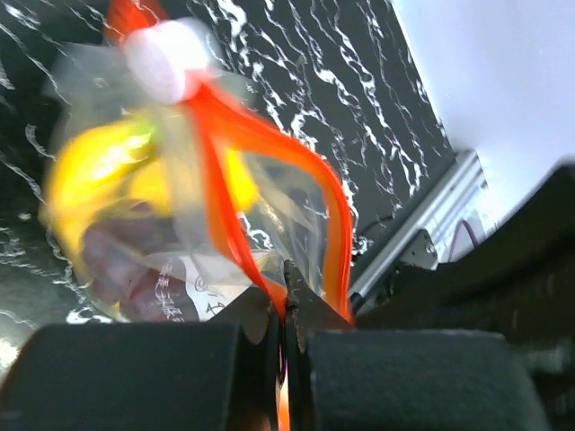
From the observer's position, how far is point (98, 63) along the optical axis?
12.11 inches

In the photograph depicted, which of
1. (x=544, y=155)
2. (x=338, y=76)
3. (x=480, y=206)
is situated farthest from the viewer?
(x=480, y=206)

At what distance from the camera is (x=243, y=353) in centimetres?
4.3

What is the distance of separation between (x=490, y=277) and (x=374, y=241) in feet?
1.376

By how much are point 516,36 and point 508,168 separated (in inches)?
9.29

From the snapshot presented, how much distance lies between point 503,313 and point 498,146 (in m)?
0.635

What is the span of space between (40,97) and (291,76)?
0.260 metres

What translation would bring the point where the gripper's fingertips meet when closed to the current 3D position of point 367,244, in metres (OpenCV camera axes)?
(0.116, 0.019, 0.364)

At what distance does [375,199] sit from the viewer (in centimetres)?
51.7

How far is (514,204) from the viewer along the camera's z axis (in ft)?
2.235

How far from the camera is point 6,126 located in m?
0.276

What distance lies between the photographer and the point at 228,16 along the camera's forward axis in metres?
0.375

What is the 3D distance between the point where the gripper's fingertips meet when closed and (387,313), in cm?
4.6

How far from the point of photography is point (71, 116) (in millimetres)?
300

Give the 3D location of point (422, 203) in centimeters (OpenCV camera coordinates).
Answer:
(22.5, -2.6, 58.7)

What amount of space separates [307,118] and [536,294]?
14.99 inches

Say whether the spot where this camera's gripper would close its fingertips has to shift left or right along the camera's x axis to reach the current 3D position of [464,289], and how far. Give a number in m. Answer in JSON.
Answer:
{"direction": "right", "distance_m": 0.060}

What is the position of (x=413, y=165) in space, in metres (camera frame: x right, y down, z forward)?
(0.202, -0.086, 0.565)

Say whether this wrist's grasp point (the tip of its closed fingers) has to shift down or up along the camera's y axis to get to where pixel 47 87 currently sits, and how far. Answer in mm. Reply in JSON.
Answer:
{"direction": "up", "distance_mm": 129}

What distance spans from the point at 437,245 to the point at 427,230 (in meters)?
0.045

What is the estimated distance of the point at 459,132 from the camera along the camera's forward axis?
0.642 meters

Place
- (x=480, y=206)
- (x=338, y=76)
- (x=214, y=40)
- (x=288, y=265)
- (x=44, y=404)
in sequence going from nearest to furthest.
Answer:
(x=44, y=404) → (x=288, y=265) → (x=214, y=40) → (x=338, y=76) → (x=480, y=206)

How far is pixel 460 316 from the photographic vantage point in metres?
0.113

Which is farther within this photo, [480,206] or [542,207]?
[480,206]

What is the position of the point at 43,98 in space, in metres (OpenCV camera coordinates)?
(-0.204, -0.100, 0.288)

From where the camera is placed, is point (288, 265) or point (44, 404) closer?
point (44, 404)

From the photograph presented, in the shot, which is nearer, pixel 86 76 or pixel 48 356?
pixel 48 356
